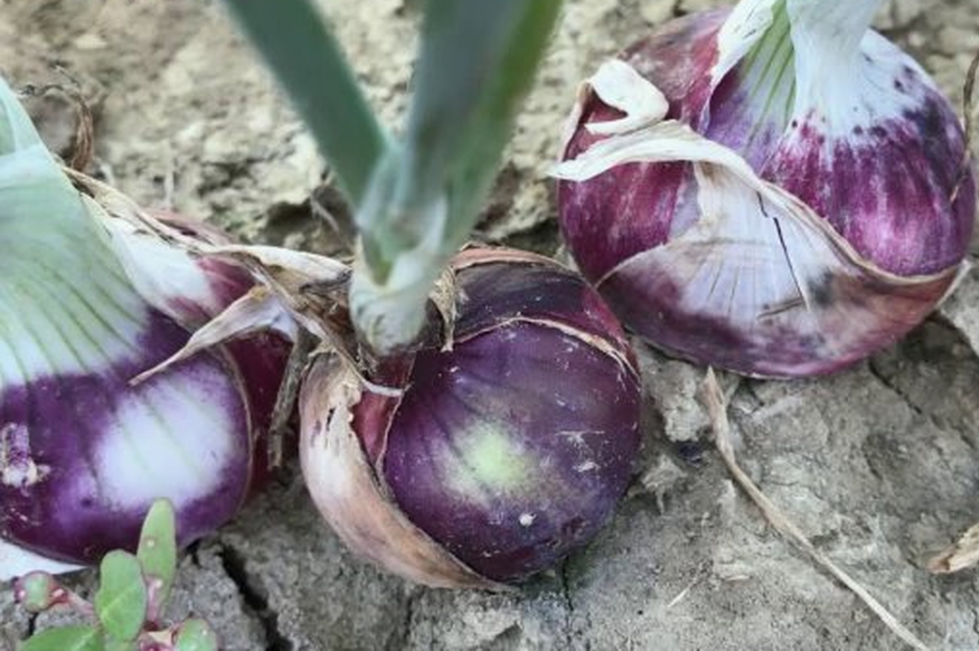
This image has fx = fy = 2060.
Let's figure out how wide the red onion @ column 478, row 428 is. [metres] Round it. 0.06 metres
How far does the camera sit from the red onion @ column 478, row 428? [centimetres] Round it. 36 centimetres
